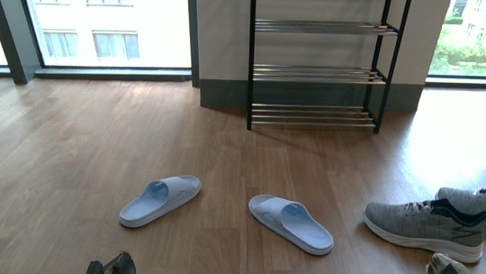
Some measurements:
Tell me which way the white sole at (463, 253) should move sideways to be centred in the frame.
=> left
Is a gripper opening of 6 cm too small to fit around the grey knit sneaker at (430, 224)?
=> yes
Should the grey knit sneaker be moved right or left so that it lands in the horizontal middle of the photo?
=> left
